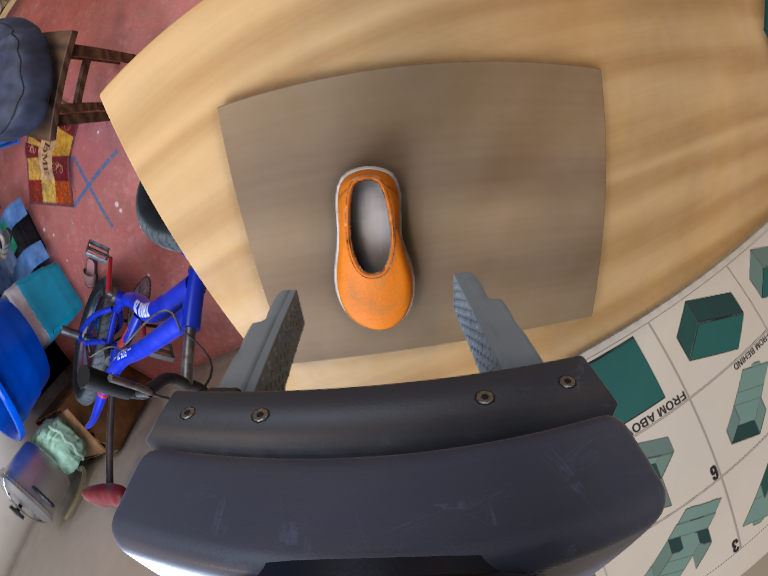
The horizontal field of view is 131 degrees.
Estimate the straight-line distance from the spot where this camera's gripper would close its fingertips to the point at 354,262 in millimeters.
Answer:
43

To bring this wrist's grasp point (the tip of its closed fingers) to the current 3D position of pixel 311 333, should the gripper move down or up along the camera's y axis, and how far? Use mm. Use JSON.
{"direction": "down", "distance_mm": 29}

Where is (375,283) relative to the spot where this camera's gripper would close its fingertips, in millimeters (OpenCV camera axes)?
(-2, -8, 41)

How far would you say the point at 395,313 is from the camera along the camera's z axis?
22.0 centimetres

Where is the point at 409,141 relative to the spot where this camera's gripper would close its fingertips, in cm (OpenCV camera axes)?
(1.9, -9.4, 2.6)

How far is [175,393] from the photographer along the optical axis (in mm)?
76

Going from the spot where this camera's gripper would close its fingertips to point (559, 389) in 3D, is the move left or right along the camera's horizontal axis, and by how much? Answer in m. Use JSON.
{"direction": "right", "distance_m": 0.043}

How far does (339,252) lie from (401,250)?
0.04 m

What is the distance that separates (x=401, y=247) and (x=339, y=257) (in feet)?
0.13

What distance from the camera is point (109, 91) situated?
0.533ft

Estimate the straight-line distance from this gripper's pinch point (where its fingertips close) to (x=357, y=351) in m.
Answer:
0.10

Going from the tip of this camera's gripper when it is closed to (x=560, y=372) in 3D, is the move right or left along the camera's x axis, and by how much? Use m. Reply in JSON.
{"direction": "right", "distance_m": 0.046}

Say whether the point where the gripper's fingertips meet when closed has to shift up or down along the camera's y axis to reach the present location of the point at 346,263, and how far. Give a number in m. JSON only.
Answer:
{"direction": "up", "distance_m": 0.020}

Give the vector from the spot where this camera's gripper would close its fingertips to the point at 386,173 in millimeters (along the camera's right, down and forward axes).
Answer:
(5, -73, 26)

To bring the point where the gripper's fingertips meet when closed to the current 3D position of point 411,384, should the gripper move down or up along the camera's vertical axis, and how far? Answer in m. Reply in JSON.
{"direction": "down", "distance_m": 0.017}

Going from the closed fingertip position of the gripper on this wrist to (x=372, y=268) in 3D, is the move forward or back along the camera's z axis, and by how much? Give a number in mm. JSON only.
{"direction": "forward", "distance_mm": 55}

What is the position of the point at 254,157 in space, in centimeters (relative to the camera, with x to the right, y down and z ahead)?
(-8.2, -8.2, 19.0)

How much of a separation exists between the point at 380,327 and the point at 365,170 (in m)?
0.10

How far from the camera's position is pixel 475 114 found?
182 mm

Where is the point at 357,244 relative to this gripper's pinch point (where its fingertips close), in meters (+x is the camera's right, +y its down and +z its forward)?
(-0.013, -0.033, 0.048)
